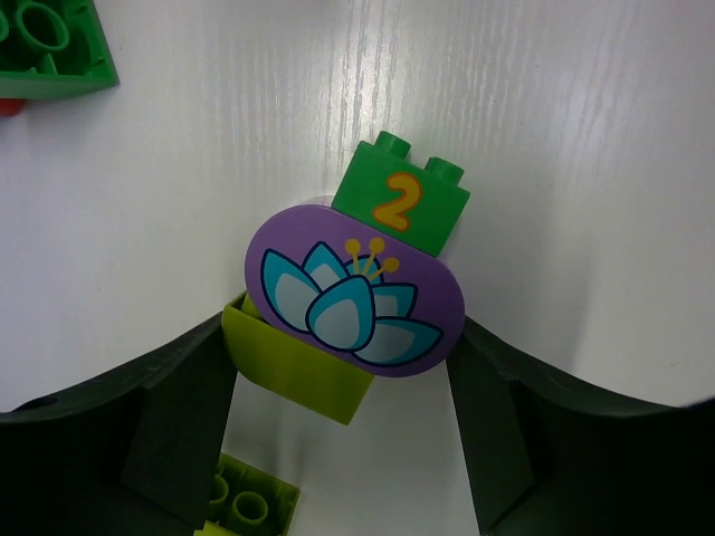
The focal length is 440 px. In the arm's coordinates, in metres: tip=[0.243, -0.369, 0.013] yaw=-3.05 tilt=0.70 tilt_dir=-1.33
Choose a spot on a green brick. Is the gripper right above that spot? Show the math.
Green brick: at (413, 203)
Where the gripper would land: (341, 323)
Offset right in the picture ≈ 0.024 m
Offset up in the picture ≈ 0.041 m
Picture right, in the arm's axes = (cos(yaw), sin(yaw)) = (cos(-3.05), sin(-3.05)) = (-0.996, -0.091)
Picture up, in the arm's axes = (-sin(yaw), cos(yaw)) = (0.091, -0.996)
Move = offset right × picture right + offset up × picture up = 0.024 × (-0.996, -0.091) + 0.041 × (0.091, -0.996) = (-0.020, -0.043) m
New position = tip + move = (0.243, -0.369) + (-0.020, -0.043) = (0.223, -0.412) m
Distance to move = √((-0.020)² + (-0.043)²) = 0.047 m
Lined up (within 0.02 m)? 0.047 ≥ 0.02, so no
